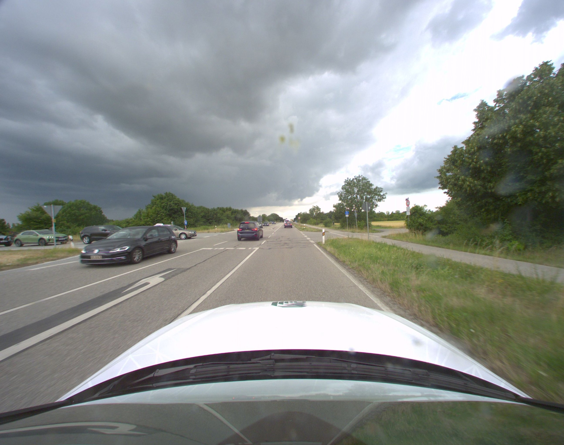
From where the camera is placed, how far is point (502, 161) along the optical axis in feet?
31.3

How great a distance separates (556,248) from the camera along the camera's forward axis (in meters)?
9.48

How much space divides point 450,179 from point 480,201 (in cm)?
183

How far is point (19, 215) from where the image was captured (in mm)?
36323

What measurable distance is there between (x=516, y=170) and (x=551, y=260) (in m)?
4.03

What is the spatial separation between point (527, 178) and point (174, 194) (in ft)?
190

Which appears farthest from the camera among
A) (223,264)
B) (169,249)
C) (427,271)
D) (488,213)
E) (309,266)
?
(488,213)

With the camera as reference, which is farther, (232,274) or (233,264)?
(233,264)

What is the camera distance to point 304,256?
9.24 m

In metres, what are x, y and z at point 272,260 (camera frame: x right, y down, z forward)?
(-0.52, 1.54, 8.39)

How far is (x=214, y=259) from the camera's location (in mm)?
8828

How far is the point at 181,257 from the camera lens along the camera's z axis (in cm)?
938

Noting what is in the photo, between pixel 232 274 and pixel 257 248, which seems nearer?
pixel 232 274

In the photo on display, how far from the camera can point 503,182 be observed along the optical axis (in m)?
10.1

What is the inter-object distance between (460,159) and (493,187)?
6.41ft

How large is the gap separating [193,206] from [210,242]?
41.8m

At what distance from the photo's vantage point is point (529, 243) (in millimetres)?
10057

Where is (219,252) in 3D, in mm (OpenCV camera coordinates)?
(-3424, 1587, 10920)

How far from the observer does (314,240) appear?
16517 mm

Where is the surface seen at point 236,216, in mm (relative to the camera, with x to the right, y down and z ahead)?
(-16971, -1787, 72985)

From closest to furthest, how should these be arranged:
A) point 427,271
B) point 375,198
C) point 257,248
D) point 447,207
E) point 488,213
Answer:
point 427,271
point 257,248
point 488,213
point 447,207
point 375,198

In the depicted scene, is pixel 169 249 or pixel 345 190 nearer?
pixel 169 249

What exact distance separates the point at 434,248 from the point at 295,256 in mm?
7591
